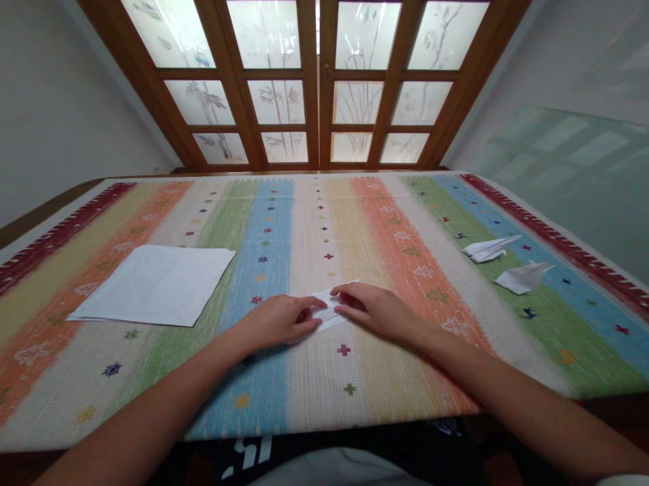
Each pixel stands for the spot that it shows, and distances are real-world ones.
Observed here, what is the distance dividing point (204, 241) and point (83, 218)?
40.7 cm

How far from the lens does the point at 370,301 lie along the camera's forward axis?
12.34 inches

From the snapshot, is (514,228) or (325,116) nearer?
(514,228)

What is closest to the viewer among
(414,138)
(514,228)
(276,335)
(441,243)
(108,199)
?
(276,335)

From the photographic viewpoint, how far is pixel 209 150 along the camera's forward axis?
2.047 m

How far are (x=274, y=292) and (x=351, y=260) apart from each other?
18.4 centimetres

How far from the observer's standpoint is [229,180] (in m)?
0.755

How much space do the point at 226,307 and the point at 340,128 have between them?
2.144 metres

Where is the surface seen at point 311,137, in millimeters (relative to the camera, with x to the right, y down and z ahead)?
(-121, -1300, 1964)

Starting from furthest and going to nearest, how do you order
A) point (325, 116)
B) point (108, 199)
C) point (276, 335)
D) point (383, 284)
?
point (325, 116), point (108, 199), point (383, 284), point (276, 335)

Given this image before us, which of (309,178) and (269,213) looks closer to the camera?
(269,213)

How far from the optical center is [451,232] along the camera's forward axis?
552 millimetres

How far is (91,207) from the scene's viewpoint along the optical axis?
636 millimetres

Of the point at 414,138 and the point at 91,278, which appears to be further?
the point at 414,138

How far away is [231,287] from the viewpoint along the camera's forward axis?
1.354 feet

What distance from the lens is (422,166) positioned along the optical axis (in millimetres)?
2283

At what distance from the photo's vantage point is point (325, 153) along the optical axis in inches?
84.23

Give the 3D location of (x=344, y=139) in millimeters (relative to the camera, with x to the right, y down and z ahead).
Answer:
(183, -1299, 2002)

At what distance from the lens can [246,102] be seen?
163.7 cm

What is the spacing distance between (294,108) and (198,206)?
171.4cm

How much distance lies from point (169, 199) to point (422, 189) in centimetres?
83.2

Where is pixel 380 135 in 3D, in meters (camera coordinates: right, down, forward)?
(0.502, -1.289, 1.919)

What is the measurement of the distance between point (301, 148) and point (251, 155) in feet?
1.652
